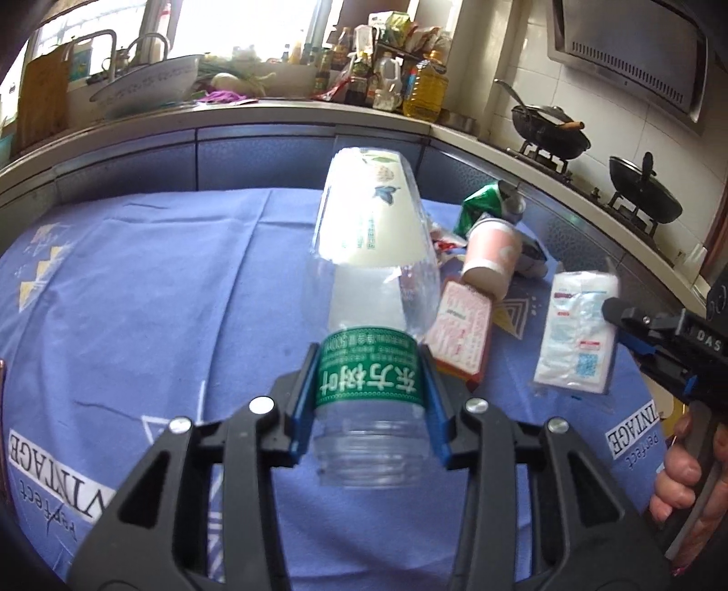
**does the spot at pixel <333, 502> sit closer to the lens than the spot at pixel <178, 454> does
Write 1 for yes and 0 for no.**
0

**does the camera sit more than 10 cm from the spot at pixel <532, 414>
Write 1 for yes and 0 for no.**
1

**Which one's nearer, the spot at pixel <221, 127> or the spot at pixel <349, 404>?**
the spot at pixel <349, 404>

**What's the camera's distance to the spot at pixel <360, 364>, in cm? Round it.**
9 cm

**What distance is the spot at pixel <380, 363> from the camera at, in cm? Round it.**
9 cm

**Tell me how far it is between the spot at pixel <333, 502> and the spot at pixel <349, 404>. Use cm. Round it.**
10 cm

